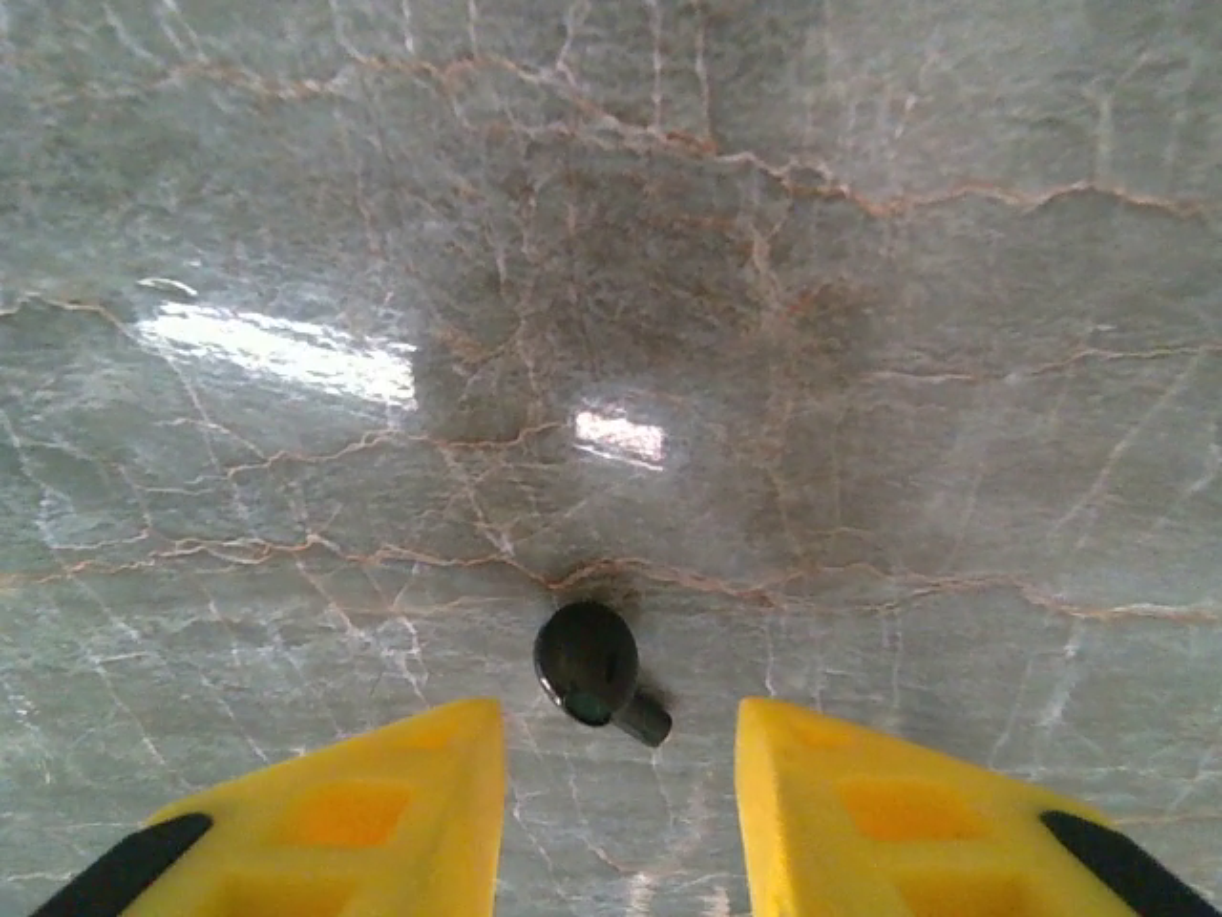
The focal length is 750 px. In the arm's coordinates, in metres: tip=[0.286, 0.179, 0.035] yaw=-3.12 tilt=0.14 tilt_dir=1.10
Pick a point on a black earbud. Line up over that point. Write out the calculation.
Black earbud: pixel (592, 663)
Going straight down, the gripper lands at: (624, 694)
Error right in the picture: about -0.004 m
Error up in the picture: about 0.004 m
Picture right, in the arm's axes = (cos(yaw), sin(yaw)) = (cos(-3.12), sin(-3.12)) = (-1.000, -0.022)
Picture up, in the arm's axes = (-sin(yaw), cos(yaw)) = (0.022, -1.000)
Move = error right * picture right + error up * picture up = -0.004 * (-1.000, -0.022) + 0.004 * (0.022, -1.000) = (0.004, -0.004) m
Goal = tip + move = (0.286, 0.179) + (0.004, -0.004) = (0.290, 0.175) m
Distance to move = sqrt(0.004^2 + (-0.004)^2) = 0.006 m
Lined up before moving (within 0.02 m)? 0.006 < 0.02, so yes
